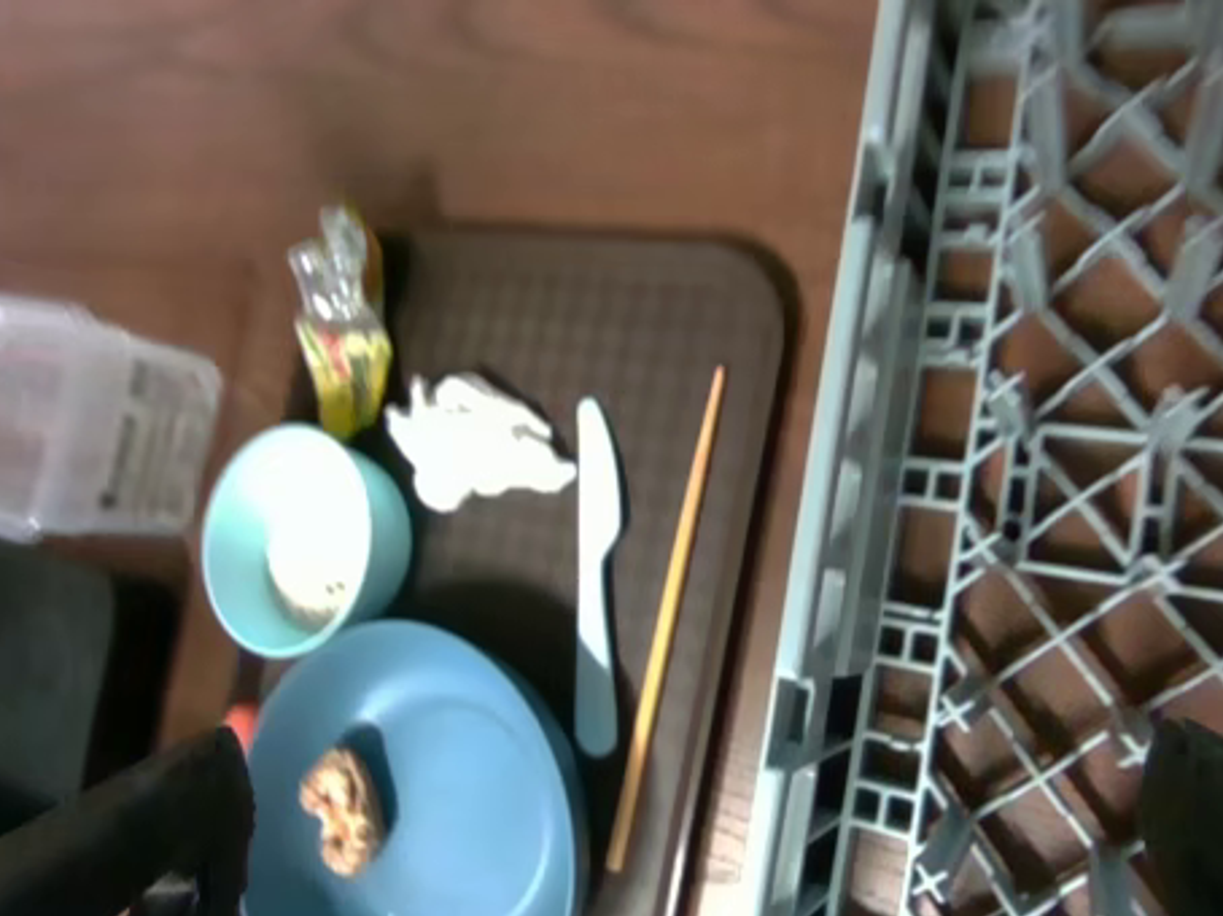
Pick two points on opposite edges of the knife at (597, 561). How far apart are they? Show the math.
Actual size: about 16.8 cm
Opposite edges: (596, 755), (599, 408)
Apparent size = sqrt((599 - 596)^2 + (755 - 408)^2) = 347 px
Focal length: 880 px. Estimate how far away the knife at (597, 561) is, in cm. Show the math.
Depth = focal length * actual size / apparent size = 880 * 16.8 / 347 = 42.6 cm
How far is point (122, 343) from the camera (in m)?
0.490
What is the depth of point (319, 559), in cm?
48.4
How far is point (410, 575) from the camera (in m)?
0.474
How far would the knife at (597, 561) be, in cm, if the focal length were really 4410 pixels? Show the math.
Depth = focal length * actual size / apparent size = 4410 * 16.8 / 347 = 213.5 cm
